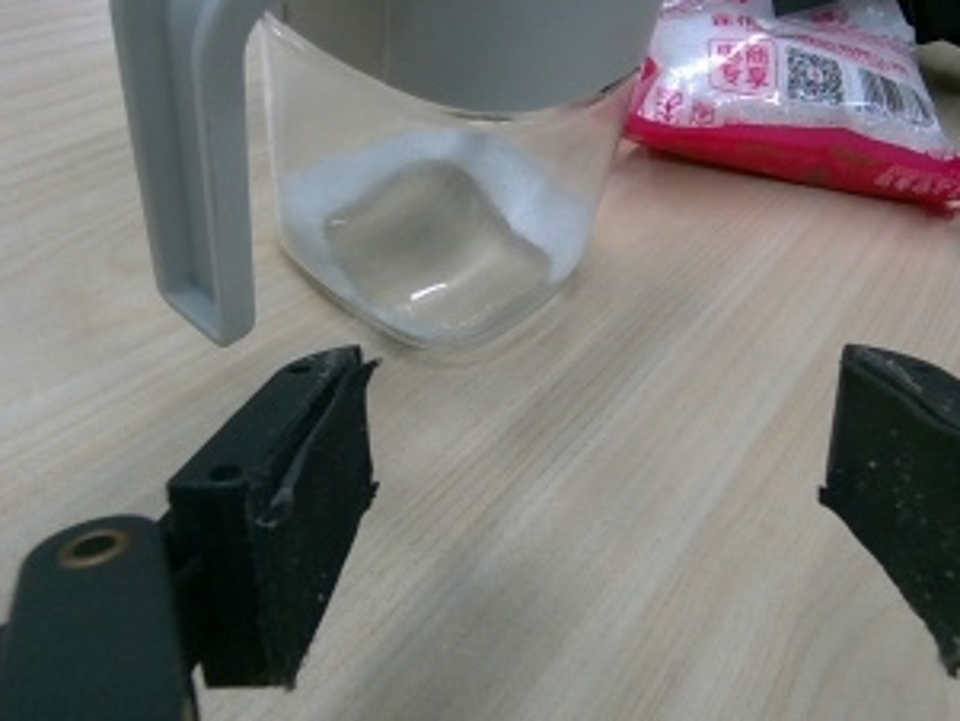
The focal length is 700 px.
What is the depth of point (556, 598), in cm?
13.7
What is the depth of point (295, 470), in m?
0.073
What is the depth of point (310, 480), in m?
0.077
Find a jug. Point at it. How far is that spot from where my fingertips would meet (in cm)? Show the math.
Where the fingertips would meet: pixel (604, 384), depth ≈ 11.4 cm
Jug: pixel (454, 59), depth ≈ 11.4 cm
Forward = object depth − fingertip depth = 11.4 − 11.4 = 0.0 cm
Right of the fingertips ≈ -2.5 cm
Down from the fingertips ≈ -5.4 cm
Total distance = √(forward² + right² + down²) = √(0.0² + (-2.5)² + (-5.4)²) = 6.0 cm
